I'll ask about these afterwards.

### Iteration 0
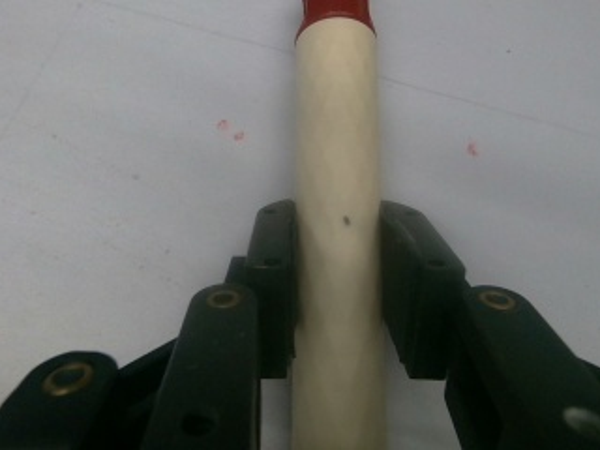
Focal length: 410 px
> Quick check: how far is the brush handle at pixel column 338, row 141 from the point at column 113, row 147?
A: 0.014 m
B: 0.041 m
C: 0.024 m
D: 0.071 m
D
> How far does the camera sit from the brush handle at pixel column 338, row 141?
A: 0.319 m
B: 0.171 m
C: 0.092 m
C
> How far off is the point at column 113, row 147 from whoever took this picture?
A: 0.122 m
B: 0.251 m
A
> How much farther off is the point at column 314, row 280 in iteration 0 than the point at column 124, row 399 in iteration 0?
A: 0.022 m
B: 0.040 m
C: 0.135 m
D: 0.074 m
A

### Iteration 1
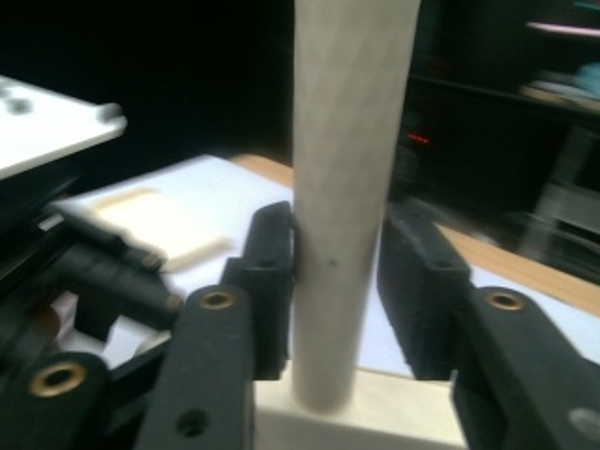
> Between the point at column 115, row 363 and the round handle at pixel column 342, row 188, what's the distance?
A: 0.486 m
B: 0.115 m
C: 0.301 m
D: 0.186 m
C
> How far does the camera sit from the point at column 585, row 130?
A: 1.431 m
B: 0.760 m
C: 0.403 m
A

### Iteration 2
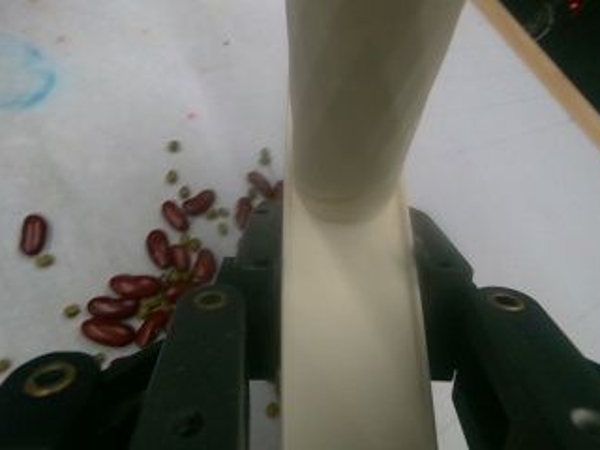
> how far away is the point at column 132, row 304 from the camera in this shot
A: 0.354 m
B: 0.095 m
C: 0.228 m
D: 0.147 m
D

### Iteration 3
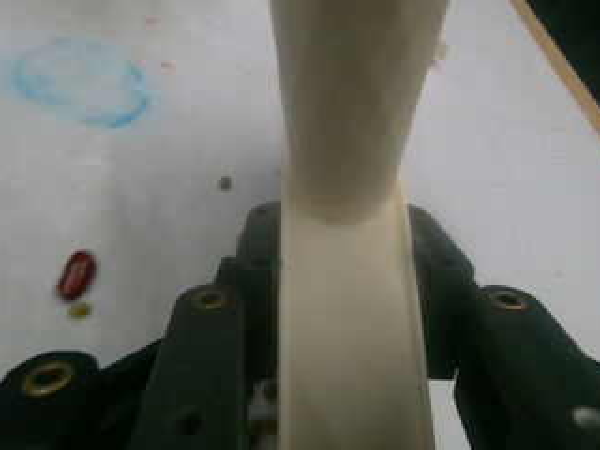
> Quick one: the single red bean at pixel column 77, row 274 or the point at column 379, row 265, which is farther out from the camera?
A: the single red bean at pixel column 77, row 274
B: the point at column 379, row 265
A
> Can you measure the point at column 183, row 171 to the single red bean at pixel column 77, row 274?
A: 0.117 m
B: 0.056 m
B
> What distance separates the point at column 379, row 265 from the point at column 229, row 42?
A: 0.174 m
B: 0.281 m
A

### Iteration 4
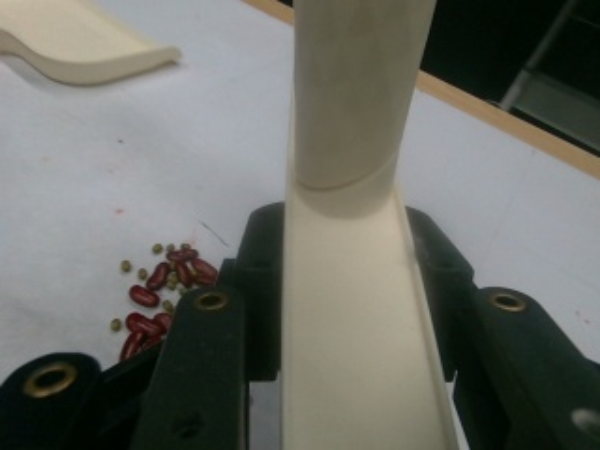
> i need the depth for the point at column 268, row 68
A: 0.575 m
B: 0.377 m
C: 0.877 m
B
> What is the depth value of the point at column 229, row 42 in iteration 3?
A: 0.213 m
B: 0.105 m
A
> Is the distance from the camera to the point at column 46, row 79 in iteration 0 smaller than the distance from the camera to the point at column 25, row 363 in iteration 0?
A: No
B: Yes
A
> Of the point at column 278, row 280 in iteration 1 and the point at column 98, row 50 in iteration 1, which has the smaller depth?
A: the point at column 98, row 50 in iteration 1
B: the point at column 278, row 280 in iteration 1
B
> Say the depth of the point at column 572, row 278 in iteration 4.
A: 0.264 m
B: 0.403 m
A
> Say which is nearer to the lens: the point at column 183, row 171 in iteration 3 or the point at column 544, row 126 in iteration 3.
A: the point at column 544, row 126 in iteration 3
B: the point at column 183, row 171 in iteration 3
B
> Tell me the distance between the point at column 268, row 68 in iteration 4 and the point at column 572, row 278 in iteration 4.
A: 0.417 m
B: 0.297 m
B
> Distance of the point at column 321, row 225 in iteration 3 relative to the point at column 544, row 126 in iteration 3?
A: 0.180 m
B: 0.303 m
B
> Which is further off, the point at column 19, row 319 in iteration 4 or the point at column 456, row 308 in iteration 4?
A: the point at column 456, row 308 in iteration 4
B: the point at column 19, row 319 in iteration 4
B
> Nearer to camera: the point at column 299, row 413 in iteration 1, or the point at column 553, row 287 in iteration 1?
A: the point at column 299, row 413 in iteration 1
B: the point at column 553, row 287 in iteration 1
A
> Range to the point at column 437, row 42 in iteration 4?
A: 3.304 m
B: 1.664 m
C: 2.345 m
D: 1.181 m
B
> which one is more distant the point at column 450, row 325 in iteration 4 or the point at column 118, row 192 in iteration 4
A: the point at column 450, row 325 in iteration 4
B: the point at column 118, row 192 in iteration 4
B
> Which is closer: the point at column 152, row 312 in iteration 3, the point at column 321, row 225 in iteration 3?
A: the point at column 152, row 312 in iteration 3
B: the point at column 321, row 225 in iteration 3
B
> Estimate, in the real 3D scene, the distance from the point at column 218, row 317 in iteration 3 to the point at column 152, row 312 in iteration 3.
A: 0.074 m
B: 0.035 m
A
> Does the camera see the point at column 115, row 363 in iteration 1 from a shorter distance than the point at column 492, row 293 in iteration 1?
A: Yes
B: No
B
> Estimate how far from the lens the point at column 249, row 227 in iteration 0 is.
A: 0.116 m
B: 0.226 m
A
